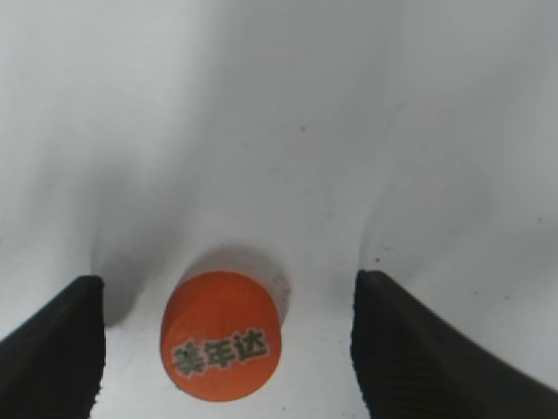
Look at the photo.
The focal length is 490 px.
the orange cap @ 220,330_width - 2.6 centimetres
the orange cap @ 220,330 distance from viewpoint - 10.7 centimetres
